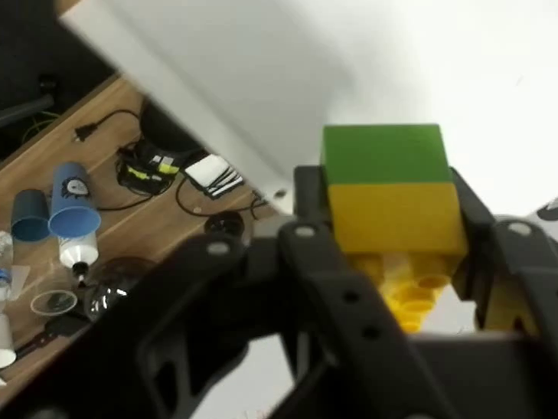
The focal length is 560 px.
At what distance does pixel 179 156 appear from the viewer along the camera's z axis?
43.58 inches

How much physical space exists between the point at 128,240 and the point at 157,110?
1.324 feet

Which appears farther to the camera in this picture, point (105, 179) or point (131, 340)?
point (105, 179)

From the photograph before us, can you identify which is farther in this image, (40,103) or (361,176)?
(40,103)

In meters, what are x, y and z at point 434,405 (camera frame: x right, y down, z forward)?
(0.021, 0.026, 0.076)

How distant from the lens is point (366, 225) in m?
0.147

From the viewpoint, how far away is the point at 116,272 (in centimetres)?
133.3

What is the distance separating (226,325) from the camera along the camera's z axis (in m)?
0.123

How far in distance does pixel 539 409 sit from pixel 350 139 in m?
0.096

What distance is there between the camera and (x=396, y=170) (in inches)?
6.17

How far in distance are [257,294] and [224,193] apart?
42.53 inches

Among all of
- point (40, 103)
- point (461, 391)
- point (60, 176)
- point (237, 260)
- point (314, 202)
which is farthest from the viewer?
point (40, 103)

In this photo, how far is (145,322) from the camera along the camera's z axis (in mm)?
101

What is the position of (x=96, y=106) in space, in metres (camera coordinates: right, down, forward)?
(-0.335, -0.190, 1.022)

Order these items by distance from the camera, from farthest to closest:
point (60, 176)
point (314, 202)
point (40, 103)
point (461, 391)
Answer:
point (40, 103) → point (60, 176) → point (314, 202) → point (461, 391)

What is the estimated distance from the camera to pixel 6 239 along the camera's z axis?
1188 mm

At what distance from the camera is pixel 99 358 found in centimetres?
9.2

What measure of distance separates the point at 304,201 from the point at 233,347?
0.046 metres

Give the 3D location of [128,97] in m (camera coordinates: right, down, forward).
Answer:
(-0.277, -0.207, 1.028)

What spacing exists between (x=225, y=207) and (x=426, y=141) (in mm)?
1115

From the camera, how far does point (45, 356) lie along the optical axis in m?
1.578

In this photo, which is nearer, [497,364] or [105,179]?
[497,364]
